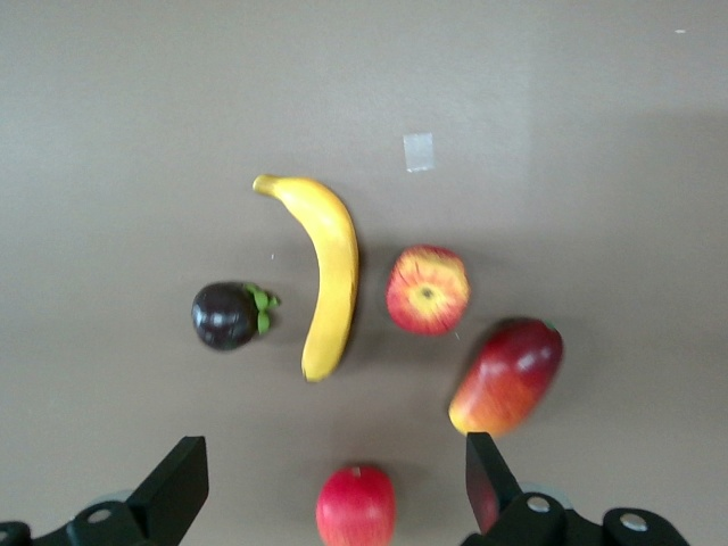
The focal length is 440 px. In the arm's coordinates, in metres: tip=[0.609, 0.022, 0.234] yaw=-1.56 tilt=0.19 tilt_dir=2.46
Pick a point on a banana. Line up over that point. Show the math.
Banana: pixel (314, 205)
Going straight down, the gripper lands at: (388, 284)
Offset right in the image: about -0.059 m
Offset up in the image: about 0.074 m
Image right, in the arm's axes = (cos(yaw), sin(yaw)) = (cos(-1.56), sin(-1.56)) = (0.011, -1.000)
Image up, in the arm's axes = (-sin(yaw), cos(yaw)) = (1.000, 0.011)
Move = offset right * image right + offset up * image up = -0.059 * (0.011, -1.000) + 0.074 * (1.000, 0.011) = (0.073, 0.060) m
Target = tip + move = (0.609, 0.022) + (0.073, 0.060) = (0.682, 0.082) m
Distance to move = sqrt(0.073^2 + 0.060^2) = 0.094 m
Lined up before the move (within 0.02 m)? 0.094 >= 0.02, so no
